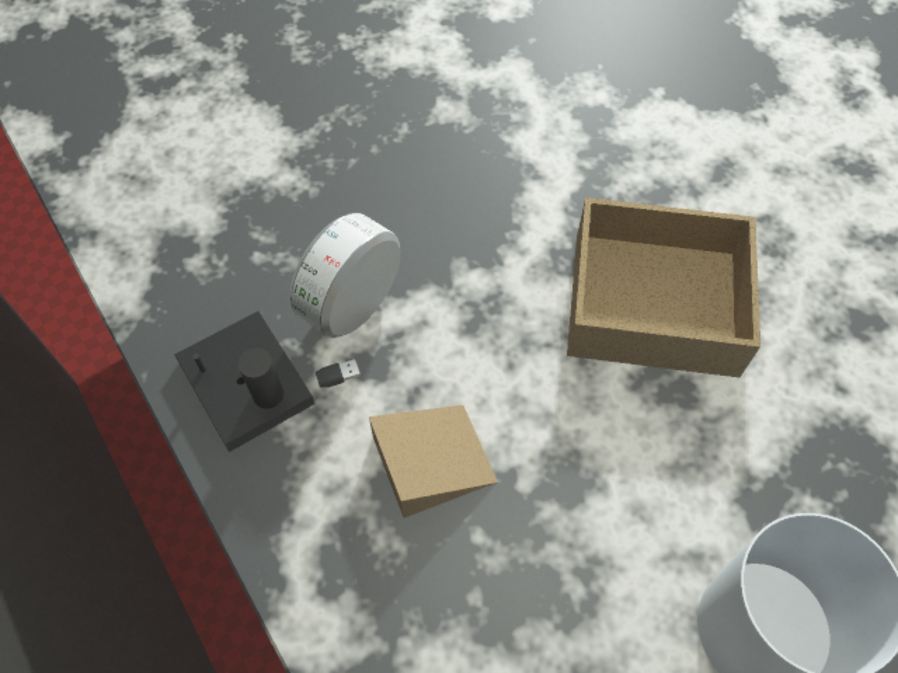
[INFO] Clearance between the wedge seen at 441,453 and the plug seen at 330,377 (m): 0.05
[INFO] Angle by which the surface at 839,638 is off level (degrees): 88
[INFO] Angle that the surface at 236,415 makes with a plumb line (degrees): 90
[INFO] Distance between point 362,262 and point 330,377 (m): 0.09
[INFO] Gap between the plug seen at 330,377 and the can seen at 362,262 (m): 0.02
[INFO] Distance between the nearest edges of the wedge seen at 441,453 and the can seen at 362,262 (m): 0.07
